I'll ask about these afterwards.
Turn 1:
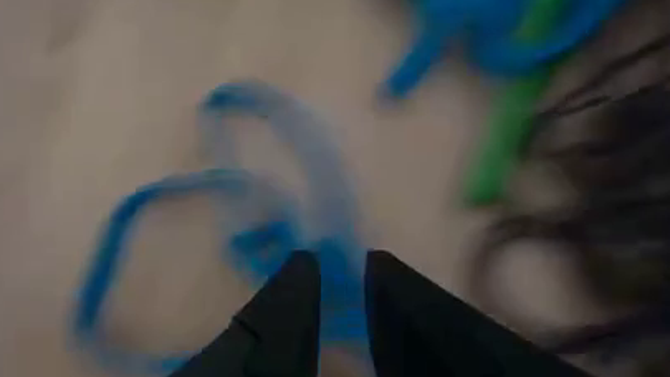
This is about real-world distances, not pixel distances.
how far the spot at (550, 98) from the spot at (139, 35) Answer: 121mm
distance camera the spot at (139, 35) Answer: 161mm
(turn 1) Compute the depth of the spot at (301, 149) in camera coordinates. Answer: 150mm
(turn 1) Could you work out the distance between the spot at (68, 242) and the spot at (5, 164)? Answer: 33mm
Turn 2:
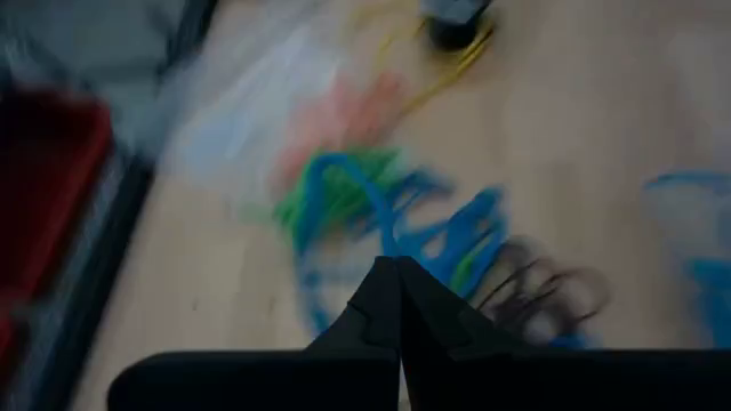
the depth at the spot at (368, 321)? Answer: 67mm
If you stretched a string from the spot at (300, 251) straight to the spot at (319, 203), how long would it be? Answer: 47mm
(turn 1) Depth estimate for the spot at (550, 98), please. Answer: 149mm
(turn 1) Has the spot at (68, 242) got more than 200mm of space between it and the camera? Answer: no
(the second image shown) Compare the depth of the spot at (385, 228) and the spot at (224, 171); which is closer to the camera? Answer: the spot at (385, 228)
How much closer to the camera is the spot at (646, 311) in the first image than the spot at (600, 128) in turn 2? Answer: 143mm
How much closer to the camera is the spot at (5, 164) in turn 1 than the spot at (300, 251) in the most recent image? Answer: 139mm
